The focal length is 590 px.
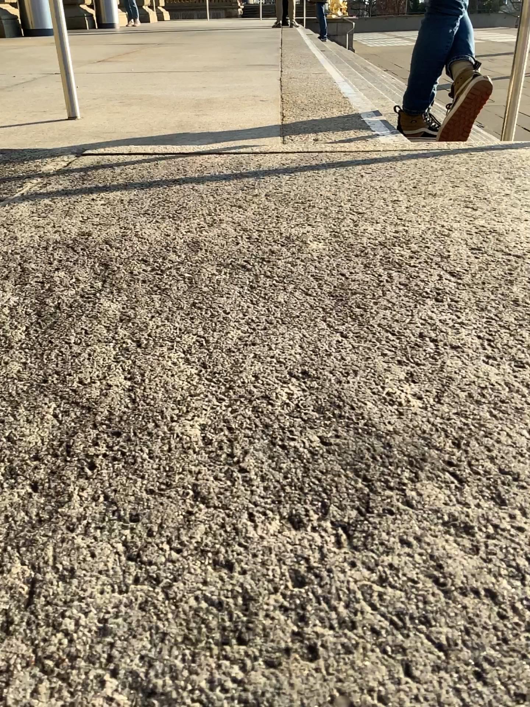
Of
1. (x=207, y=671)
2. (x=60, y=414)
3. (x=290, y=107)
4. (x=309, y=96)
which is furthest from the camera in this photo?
(x=309, y=96)

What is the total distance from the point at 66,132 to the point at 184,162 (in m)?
0.70

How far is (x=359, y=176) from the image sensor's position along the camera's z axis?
3.74 ft

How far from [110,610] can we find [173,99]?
248cm

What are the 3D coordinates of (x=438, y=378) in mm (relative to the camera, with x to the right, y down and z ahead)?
(155, 29, 519)

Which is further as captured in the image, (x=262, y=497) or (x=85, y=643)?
(x=262, y=497)

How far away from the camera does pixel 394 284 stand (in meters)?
0.68

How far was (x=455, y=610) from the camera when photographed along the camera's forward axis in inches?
13.0

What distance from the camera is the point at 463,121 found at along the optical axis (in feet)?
6.16

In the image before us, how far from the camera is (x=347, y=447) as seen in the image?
1.46 ft

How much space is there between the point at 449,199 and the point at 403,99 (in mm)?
1247

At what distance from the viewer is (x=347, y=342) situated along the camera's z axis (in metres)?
0.57

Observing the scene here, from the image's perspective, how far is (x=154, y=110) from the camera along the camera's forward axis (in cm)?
223

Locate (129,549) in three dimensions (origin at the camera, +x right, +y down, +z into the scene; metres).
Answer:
(-0.08, 0.13, 0.37)

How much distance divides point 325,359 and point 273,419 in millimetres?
102

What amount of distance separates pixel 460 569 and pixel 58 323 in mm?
459

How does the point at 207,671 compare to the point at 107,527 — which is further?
the point at 107,527

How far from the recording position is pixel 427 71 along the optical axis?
2.01 meters

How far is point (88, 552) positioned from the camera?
37 cm

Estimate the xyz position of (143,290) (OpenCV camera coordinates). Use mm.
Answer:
(-140, -65, 683)

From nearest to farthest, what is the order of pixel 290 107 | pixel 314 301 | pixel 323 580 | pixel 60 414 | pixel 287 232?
pixel 323 580
pixel 60 414
pixel 314 301
pixel 287 232
pixel 290 107

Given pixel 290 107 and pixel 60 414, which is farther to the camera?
pixel 290 107

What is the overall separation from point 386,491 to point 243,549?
11 centimetres
